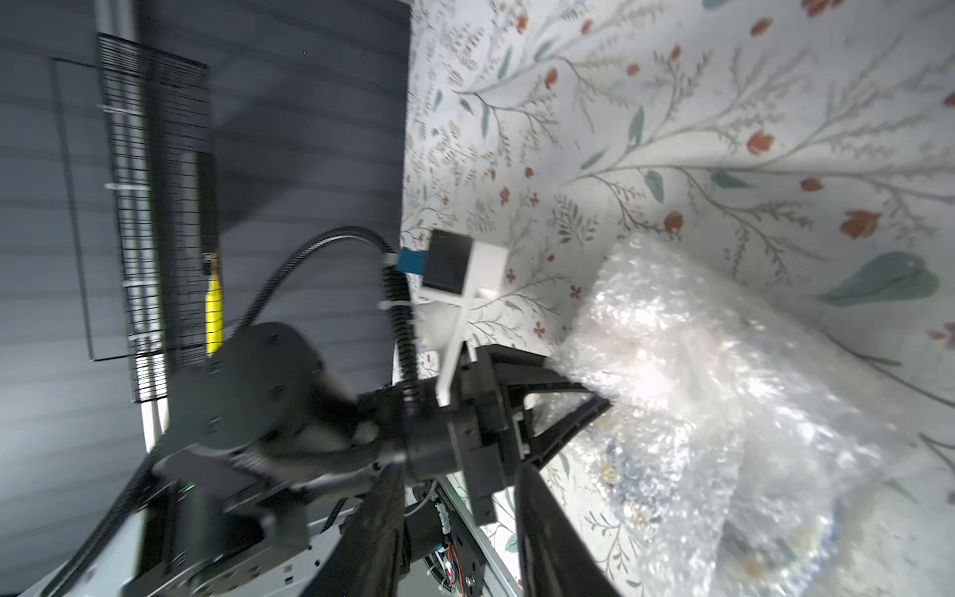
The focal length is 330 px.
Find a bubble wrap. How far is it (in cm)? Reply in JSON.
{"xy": [731, 456], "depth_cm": 14.0}
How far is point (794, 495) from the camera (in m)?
0.126
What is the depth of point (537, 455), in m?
0.196
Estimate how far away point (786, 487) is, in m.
0.128
